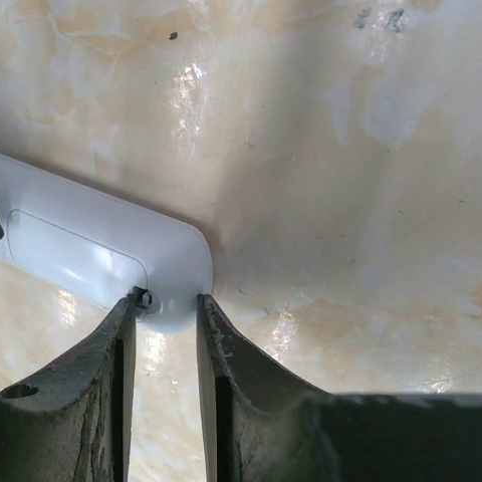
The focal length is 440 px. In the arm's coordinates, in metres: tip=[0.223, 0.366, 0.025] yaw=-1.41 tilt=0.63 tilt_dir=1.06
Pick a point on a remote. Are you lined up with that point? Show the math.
Remote: pixel (84, 237)
Where the gripper would land if it went straight down: (167, 303)
Offset right in the image ≈ -0.028 m
Offset up in the image ≈ 0.022 m
Image right, in the arm's axes = (cos(yaw), sin(yaw)) = (cos(-1.41), sin(-1.41)) = (0.160, -0.987)
Image up, in the arm's axes = (-sin(yaw), cos(yaw)) = (0.987, 0.160)
Move = offset right * image right + offset up * image up = -0.028 * (0.160, -0.987) + 0.022 * (0.987, 0.160) = (0.017, 0.031) m
Goal = tip + move = (0.223, 0.366) + (0.017, 0.031) = (0.240, 0.397) m
Distance to move = sqrt(0.017^2 + 0.031^2) = 0.035 m
Lined up (within 0.02 m)? 0.035 >= 0.02, so no
